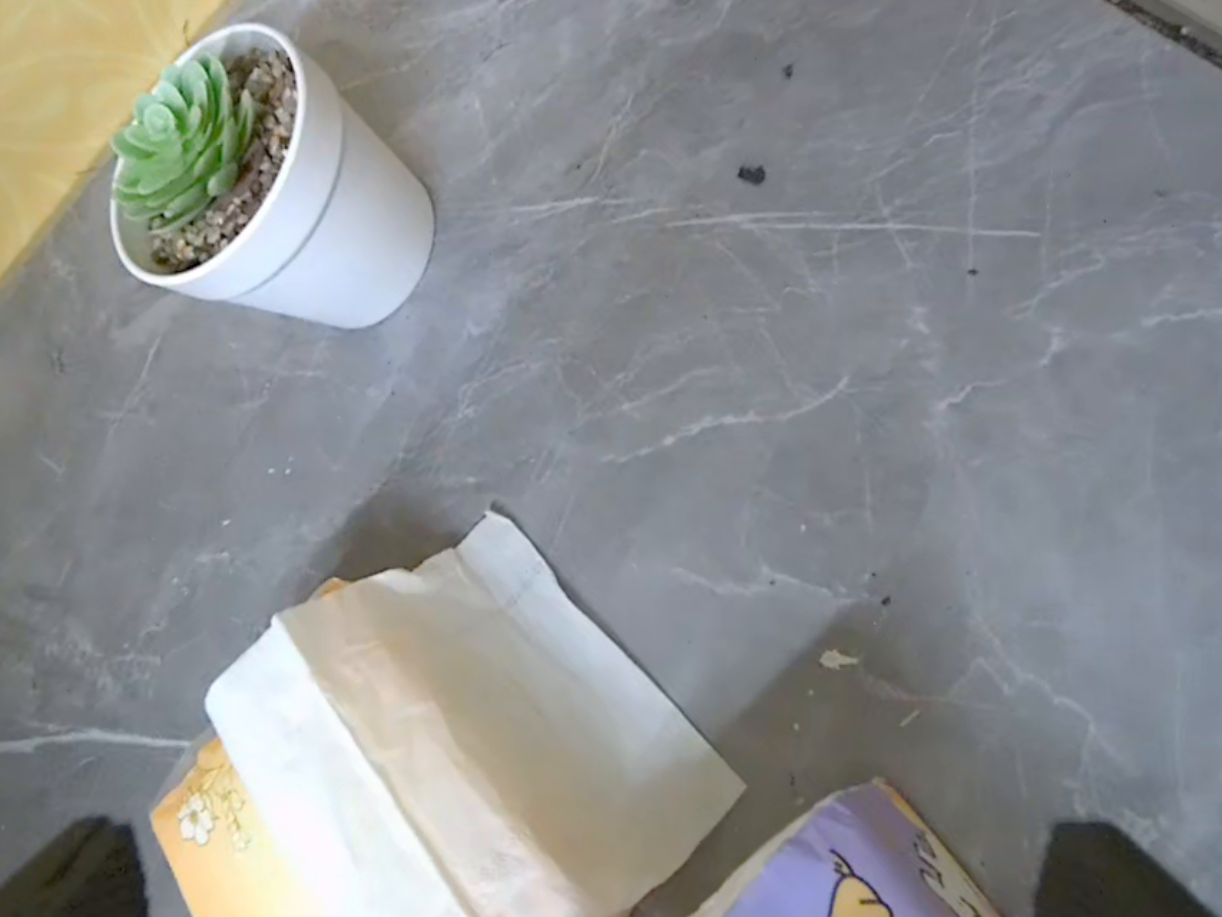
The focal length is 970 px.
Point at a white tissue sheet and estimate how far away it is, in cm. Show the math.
Pixel: (482, 778)
Endpoints: (307, 889), (645, 676)
Apparent size = sqrt((645 - 307)^2 + (889 - 676)^2) = 400 px
Real size: about 11.0 cm
Distance from the camera = focal length * real size / apparent size = 970 * 11.0 / 400 = 26.7 cm
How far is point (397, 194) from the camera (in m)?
0.365
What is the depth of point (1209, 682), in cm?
23.1
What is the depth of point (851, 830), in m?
0.207
